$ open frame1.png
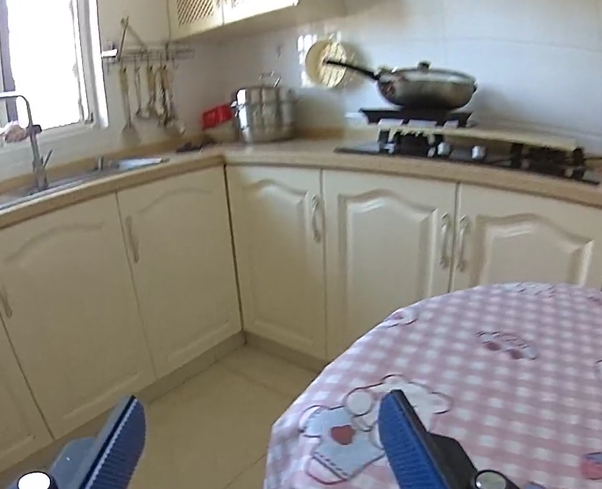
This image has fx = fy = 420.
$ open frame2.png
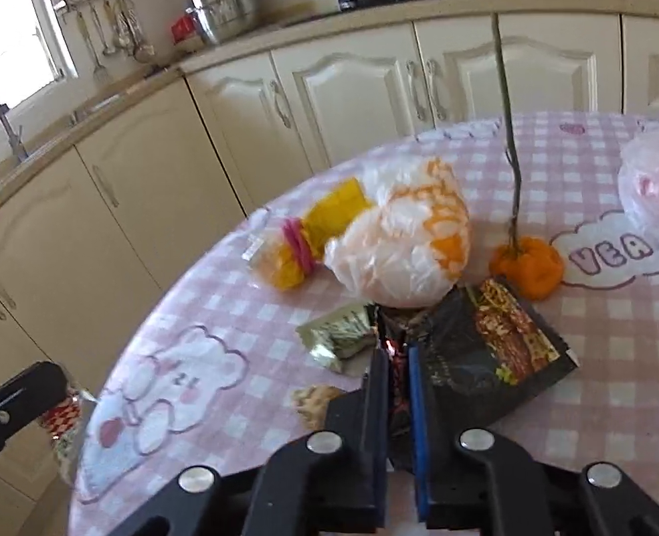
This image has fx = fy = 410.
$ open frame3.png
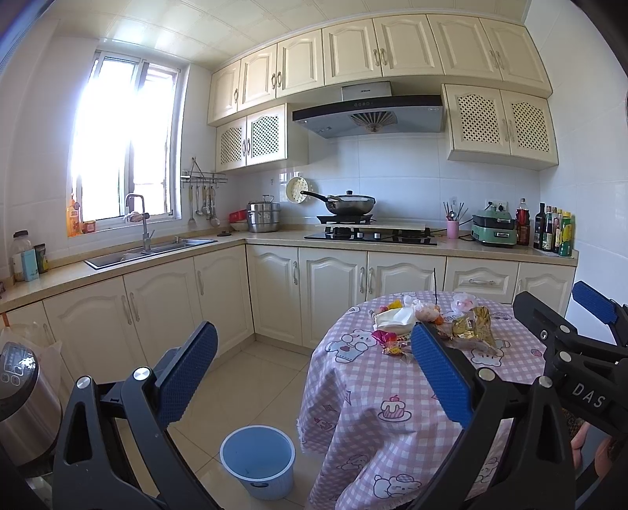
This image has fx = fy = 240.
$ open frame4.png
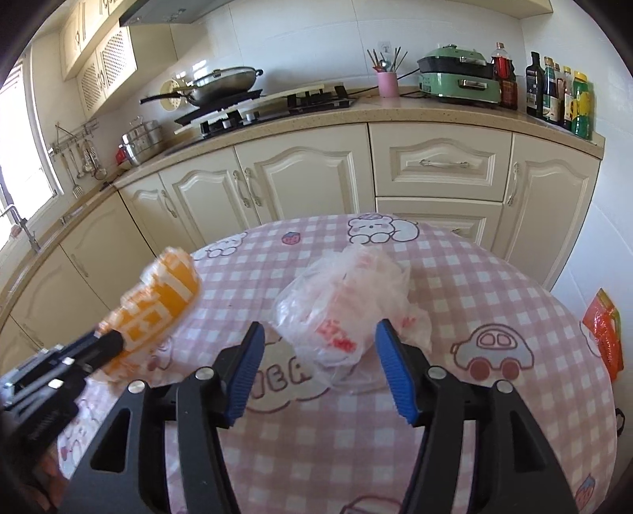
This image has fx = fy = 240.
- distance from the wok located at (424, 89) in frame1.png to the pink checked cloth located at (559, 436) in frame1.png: 107.2 cm
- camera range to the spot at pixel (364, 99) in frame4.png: 75.2 cm
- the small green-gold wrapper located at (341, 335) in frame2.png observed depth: 19.6 cm
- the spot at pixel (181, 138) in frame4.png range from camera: 120.0 cm
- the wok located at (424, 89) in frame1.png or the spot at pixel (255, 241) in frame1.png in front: The wok located at (424, 89) in frame1.png
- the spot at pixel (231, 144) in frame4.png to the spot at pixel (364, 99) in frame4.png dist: 51.7 cm
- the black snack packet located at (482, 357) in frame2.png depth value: 13.6 cm
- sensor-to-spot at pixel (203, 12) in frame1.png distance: 157.9 cm
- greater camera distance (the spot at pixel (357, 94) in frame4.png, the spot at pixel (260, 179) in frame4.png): The spot at pixel (357, 94) in frame4.png
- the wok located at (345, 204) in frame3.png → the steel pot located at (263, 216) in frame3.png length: 69.7 cm
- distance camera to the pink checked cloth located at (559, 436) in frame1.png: 25.1 cm
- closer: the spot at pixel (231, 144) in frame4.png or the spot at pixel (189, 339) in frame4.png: The spot at pixel (189, 339) in frame4.png
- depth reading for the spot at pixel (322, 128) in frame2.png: 101.9 cm
